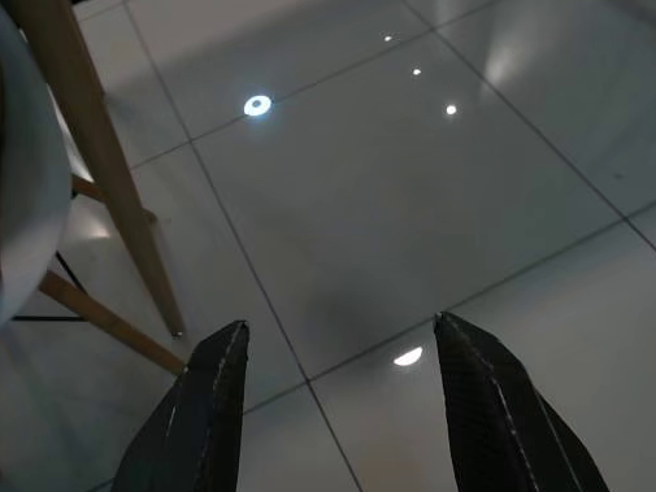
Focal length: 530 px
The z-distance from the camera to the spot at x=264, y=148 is 41 in.
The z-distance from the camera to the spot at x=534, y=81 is 40 in.
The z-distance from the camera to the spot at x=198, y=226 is 38 in.
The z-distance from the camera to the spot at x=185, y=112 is 45 in.
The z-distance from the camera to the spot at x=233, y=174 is 40 in.
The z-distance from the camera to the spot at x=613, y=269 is 33 in.
